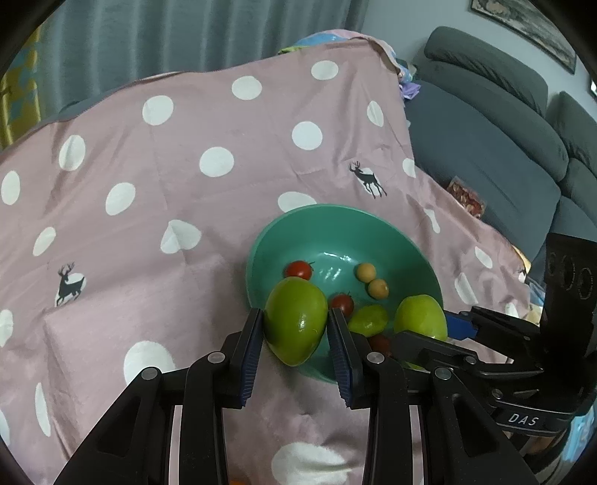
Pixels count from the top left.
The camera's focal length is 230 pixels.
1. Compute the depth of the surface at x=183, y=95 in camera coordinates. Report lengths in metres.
0.358 metres
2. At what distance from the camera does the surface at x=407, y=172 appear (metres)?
0.540 metres
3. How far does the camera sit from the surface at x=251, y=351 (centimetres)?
8.8 centimetres
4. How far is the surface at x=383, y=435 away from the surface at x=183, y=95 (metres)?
0.562 metres
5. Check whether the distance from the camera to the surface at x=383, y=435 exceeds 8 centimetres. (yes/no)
no
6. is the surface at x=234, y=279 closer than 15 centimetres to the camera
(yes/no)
no
